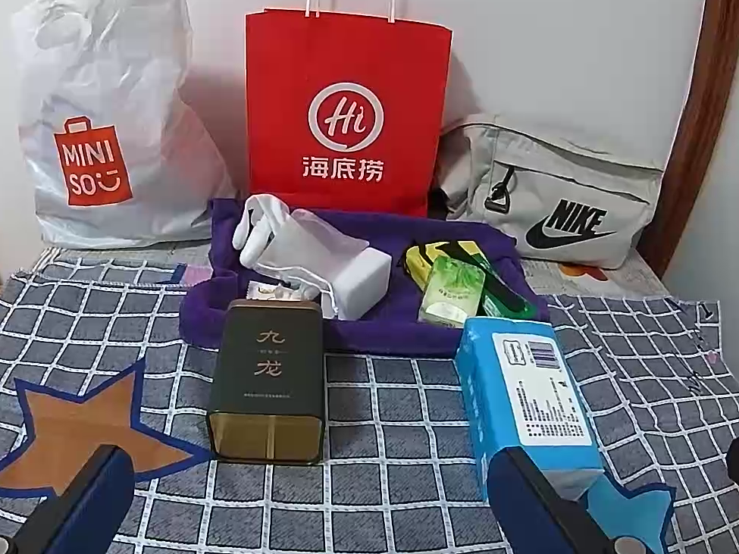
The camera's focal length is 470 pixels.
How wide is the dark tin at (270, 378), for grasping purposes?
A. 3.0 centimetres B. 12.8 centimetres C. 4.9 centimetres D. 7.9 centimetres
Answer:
D. 7.9 centimetres
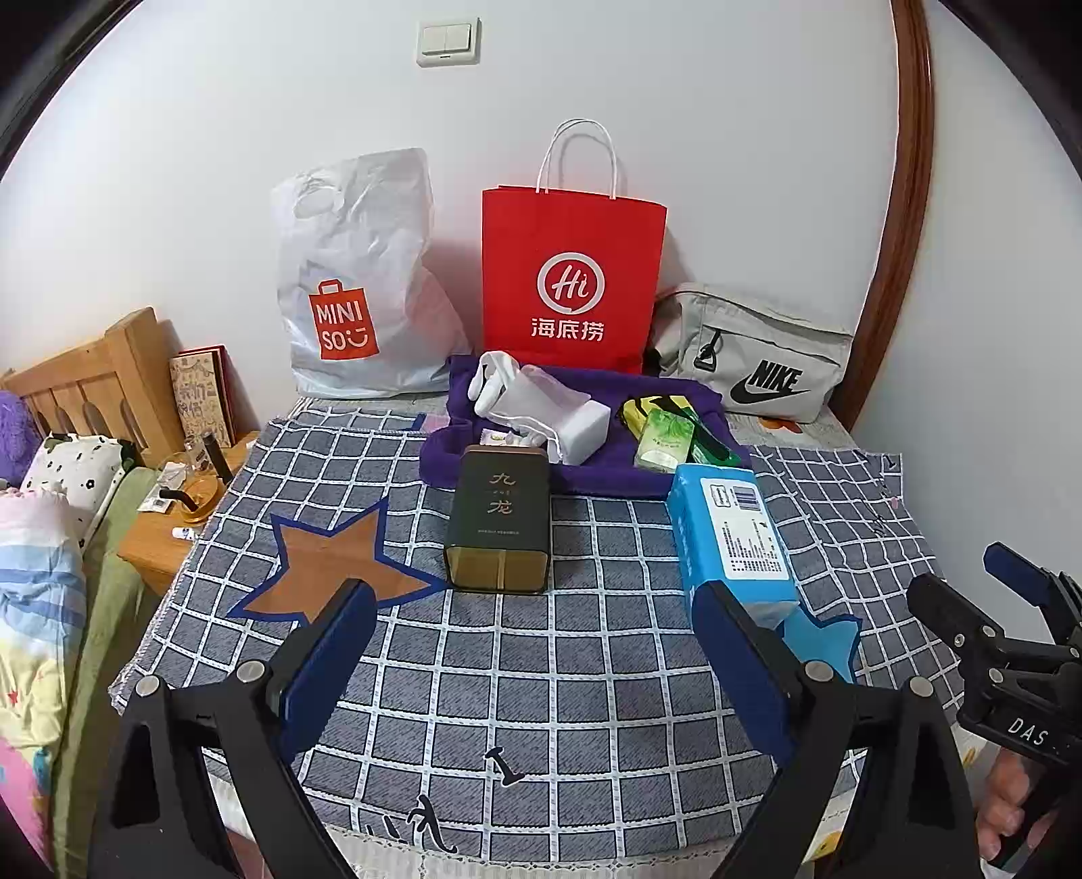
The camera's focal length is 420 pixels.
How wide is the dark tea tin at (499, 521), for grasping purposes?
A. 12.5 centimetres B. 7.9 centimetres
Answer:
B. 7.9 centimetres
